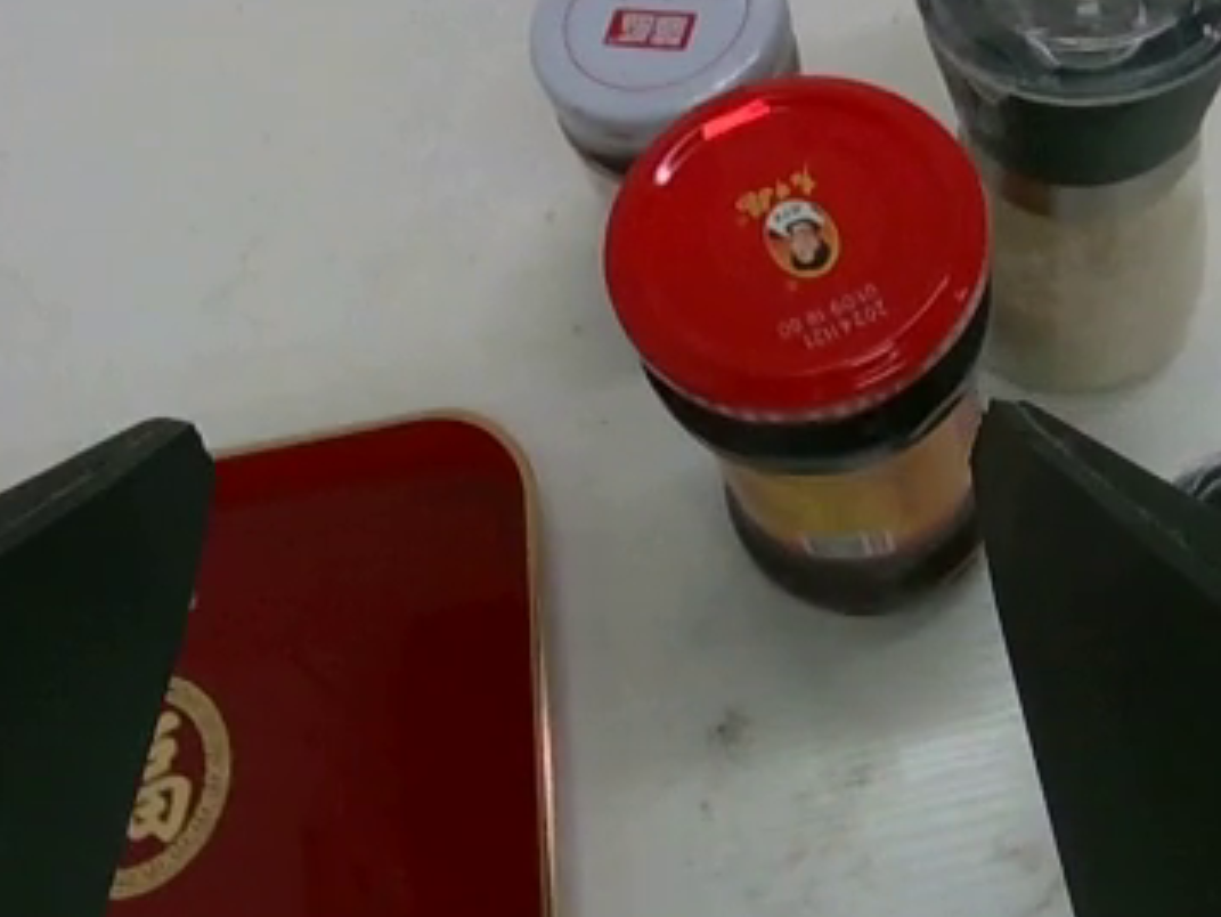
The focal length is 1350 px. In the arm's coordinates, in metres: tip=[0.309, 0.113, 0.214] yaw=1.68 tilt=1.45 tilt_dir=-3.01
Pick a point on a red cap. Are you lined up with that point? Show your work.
Red cap: at (798, 251)
Spot straight below the gripper: (843, 800)
Error right in the picture ~ 0.018 m (measured in the arm's xy plane; from this camera angle, the point appears left of the landing spot)
Error up in the picture ~ 0.060 m
Picture right, in the arm's axes = (cos(yaw), sin(yaw)) = (cos(1.68), sin(1.68)) = (-0.109, 0.994)
Picture up, in the arm's axes = (-sin(yaw), cos(yaw)) = (-0.994, -0.109)
Move = error right * picture right + error up * picture up = 0.018 * (-0.109, 0.994) + 0.060 * (-0.994, -0.109) = (-0.062, 0.011) m
Target = tip + move = (0.309, 0.113) + (-0.062, 0.011) = (0.247, 0.124) m
Distance to move = sqrt((-0.062)**2 + 0.011**2) = 0.063 m
Lined up (within 0.02 m)? 0.063 >= 0.02, so no
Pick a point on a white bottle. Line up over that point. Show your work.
White bottle: at (1089, 121)
Spot straight below the gripper: (843, 800)
Error right in the picture ~ 0.071 m
Error up in the picture ~ 0.087 m
Picture right, in the arm's axes = (cos(yaw), sin(yaw)) = (cos(1.68), sin(1.68)) = (-0.109, 0.994)
Picture up, in the arm's axes = (-sin(yaw), cos(yaw)) = (-0.994, -0.109)
Move = error right * picture right + error up * picture up = 0.071 * (-0.109, 0.994) + 0.087 * (-0.994, -0.109) = (-0.094, 0.061) m
Target = tip + move = (0.309, 0.113) + (-0.094, 0.061) = (0.215, 0.174) m
Distance to move = sqrt((-0.094)**2 + 0.061**2) = 0.112 m
Lined up before moving (within 0.02 m)? 0.112 >= 0.02, so no
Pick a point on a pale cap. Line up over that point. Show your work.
Pale cap: at (661, 35)
Spot straight below the gripper: (843, 800)
Error right in the picture ~ -0.012 m
Error up in the picture ~ 0.148 m
Picture right, in the arm's axes = (cos(yaw), sin(yaw)) = (cos(1.68), sin(1.68)) = (-0.109, 0.994)
Picture up, in the arm's axes = (-sin(yaw), cos(yaw)) = (-0.994, -0.109)
Move = error right * picture right + error up * picture up = -0.012 * (-0.109, 0.994) + 0.148 * (-0.994, -0.109) = (-0.146, -0.028) m
Target = tip + move = (0.309, 0.113) + (-0.146, -0.028) = (0.163, 0.085) m
Distance to move = sqrt((-0.146)**2 + (-0.028)**2) = 0.149 m
Lined up before moving (within 0.02 m)? 0.149 >= 0.02, so no
